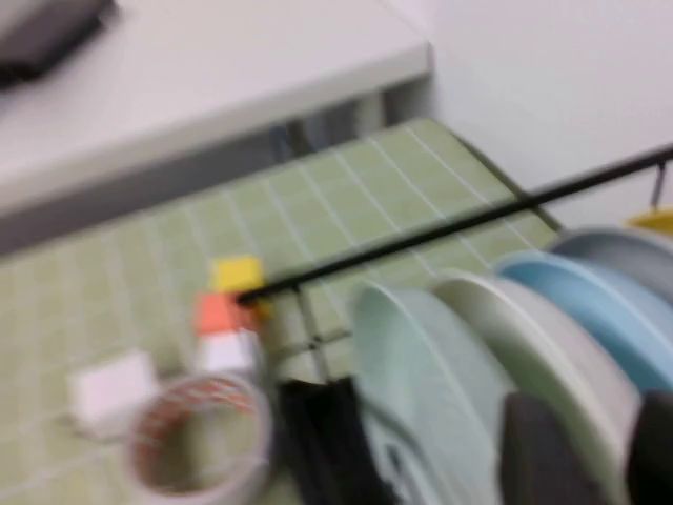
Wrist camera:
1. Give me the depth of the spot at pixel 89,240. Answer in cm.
Roughly 60.1 cm from the viewpoint.
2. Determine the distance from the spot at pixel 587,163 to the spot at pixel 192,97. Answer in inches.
That's roughly 16.9 in.
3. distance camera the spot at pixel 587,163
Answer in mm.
Depth: 485 mm.
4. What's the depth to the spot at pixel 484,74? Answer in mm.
Roughly 589 mm.
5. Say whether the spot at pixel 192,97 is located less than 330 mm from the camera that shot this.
no
